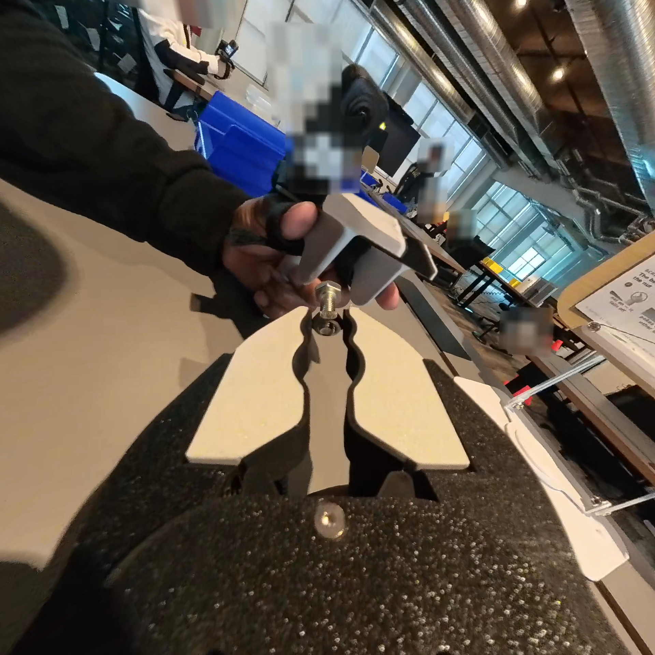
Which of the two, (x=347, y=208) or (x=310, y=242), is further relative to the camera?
(x=310, y=242)

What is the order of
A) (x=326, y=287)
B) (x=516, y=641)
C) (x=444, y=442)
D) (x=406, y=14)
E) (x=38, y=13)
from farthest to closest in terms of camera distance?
(x=406, y=14) → (x=38, y=13) → (x=326, y=287) → (x=444, y=442) → (x=516, y=641)

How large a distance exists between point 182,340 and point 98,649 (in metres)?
0.173

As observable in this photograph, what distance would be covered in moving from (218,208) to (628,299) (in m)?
0.499

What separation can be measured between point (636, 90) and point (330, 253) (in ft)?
13.705

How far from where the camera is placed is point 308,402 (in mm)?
79

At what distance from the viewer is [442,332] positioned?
533mm

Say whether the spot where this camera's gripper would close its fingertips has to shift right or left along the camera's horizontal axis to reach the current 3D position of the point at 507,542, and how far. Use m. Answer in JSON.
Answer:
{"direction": "right", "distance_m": 0.033}

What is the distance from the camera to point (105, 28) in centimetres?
254.1

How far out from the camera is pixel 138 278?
0.209m

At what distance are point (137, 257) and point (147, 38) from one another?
2.021 metres

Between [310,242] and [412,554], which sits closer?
[412,554]

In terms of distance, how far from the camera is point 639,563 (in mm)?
318

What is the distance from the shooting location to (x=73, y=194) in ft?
0.696

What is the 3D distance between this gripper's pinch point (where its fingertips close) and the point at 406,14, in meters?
6.221

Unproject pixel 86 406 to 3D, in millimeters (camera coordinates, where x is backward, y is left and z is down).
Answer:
(-134, 117, 38)

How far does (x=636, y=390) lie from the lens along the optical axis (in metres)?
1.962

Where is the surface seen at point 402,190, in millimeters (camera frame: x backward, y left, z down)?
(-3668, -995, -1833)

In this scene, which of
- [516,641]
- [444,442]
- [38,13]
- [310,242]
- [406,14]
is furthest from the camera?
[406,14]

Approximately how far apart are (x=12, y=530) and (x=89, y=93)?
27.1 cm

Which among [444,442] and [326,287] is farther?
[326,287]

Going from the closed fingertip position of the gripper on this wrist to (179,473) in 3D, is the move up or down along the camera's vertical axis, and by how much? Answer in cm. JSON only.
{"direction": "down", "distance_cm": 4.2}

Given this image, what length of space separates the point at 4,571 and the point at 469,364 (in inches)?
20.93

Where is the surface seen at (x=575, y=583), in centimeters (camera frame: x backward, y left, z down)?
(-4.5, -4.0, 4.2)

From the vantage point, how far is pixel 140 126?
0.218 meters

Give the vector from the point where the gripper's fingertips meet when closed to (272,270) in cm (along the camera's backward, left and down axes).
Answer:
(-8.2, 4.4, -3.6)

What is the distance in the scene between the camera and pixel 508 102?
4530 mm
